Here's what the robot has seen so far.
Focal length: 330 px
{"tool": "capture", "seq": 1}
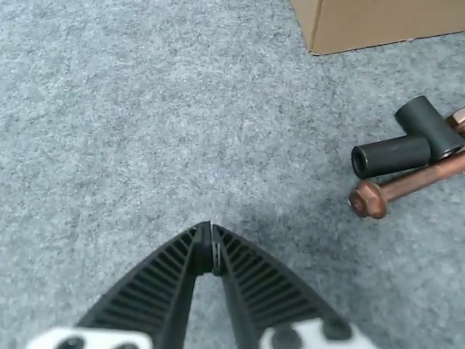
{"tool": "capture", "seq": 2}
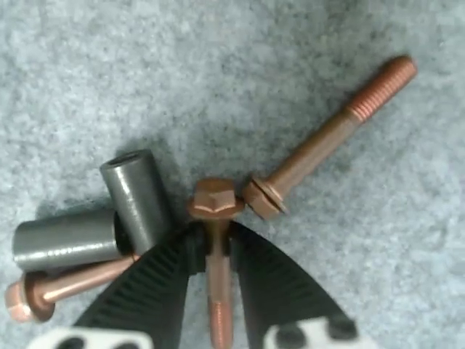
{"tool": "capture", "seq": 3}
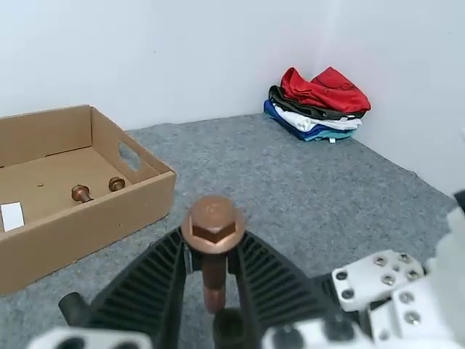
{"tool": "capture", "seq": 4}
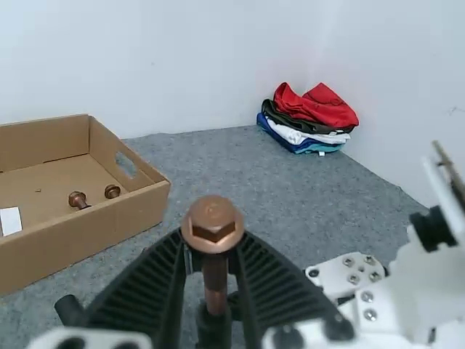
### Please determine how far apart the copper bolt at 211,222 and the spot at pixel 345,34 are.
Approximately 74.0 centimetres

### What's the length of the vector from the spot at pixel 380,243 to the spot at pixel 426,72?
Approximately 33.9 centimetres

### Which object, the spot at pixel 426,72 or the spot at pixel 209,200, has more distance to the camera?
The spot at pixel 426,72

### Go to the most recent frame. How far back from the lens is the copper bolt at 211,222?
Approximately 11.1 centimetres

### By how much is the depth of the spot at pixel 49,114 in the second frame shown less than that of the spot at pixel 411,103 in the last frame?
53.1 centimetres

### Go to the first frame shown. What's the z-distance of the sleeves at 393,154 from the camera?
Approximately 16.7 centimetres

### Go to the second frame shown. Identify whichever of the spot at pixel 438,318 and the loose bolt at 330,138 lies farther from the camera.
The spot at pixel 438,318

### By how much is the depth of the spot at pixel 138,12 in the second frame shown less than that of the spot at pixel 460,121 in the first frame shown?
7.0 centimetres

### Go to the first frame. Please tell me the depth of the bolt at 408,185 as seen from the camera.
Approximately 16.6 centimetres

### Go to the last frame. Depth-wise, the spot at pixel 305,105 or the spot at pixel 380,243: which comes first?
The spot at pixel 380,243

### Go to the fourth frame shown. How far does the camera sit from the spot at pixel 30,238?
Approximately 28.5 centimetres

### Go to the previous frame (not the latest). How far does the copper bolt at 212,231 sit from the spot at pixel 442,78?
Approximately 64.3 centimetres

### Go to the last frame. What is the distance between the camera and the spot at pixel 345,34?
Approximately 72.4 centimetres

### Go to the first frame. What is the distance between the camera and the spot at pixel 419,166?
Approximately 17.2 centimetres

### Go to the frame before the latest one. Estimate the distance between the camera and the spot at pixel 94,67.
Approximately 48.0 centimetres

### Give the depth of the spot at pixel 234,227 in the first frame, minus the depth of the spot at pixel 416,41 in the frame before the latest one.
-43.5 centimetres

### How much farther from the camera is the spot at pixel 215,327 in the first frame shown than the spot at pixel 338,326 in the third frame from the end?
7.9 centimetres

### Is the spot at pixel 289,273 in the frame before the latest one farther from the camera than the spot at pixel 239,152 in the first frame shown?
No

